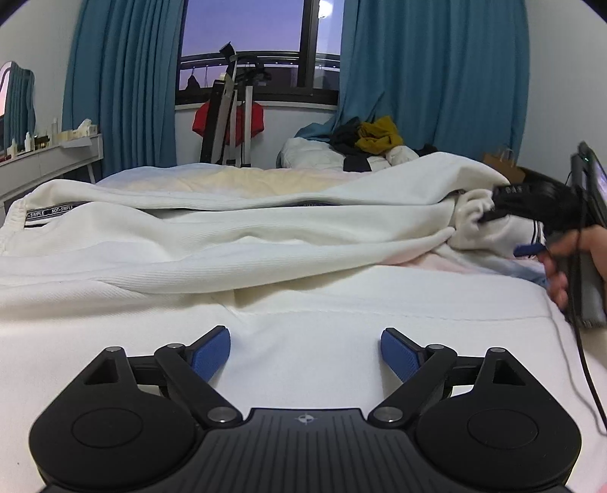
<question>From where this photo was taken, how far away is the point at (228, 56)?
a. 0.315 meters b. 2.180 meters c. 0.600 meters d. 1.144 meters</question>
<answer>d</answer>
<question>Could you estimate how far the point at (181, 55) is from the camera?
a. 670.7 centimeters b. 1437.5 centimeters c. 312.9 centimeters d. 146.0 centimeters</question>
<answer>d</answer>
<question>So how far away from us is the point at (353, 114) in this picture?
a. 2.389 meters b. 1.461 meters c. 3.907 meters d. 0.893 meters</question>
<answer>b</answer>
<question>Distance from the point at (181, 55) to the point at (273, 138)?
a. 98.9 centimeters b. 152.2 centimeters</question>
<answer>a</answer>
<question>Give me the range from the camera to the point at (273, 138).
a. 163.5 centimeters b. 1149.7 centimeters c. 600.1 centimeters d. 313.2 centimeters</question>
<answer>a</answer>
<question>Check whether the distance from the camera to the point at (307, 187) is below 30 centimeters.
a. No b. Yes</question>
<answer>a</answer>
